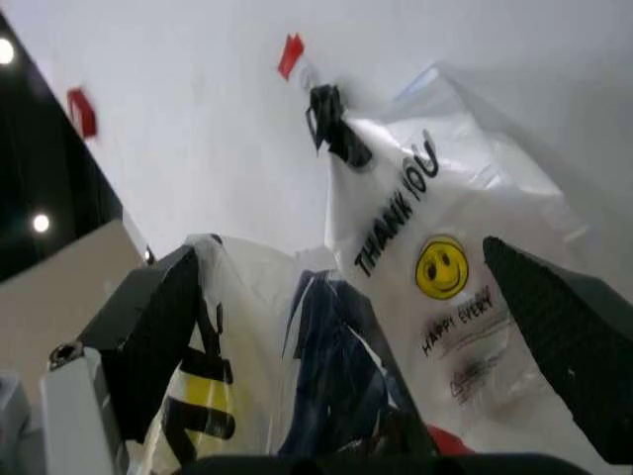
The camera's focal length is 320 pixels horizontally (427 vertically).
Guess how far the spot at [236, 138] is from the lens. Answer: That's 25.3 inches.
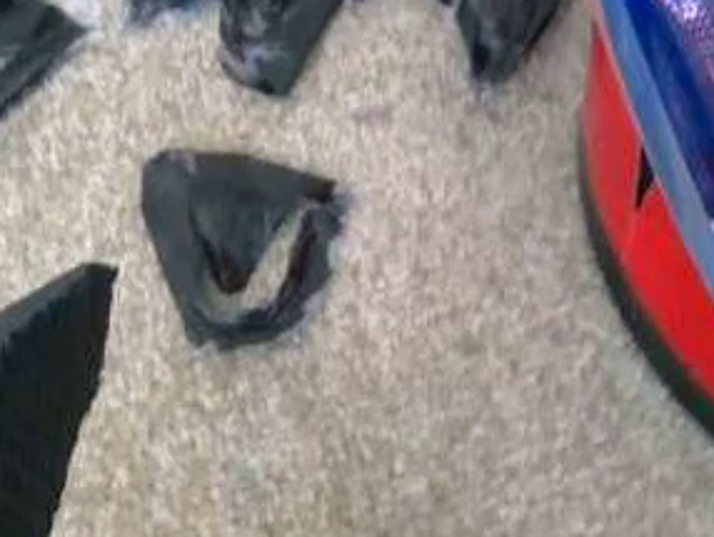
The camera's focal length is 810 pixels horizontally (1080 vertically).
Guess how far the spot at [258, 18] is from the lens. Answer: That's 11.9 inches.
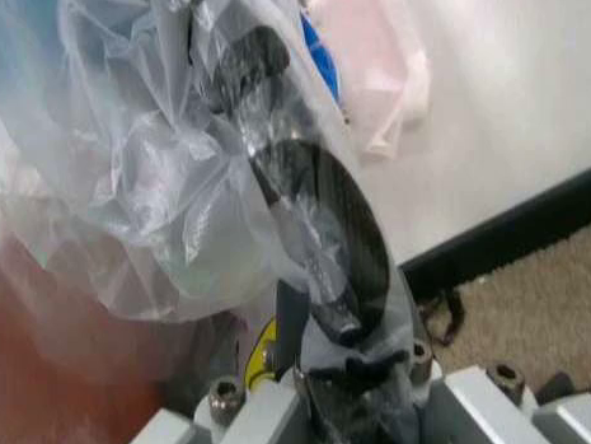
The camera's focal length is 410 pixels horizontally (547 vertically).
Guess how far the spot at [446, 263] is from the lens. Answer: That's 18.2 inches.
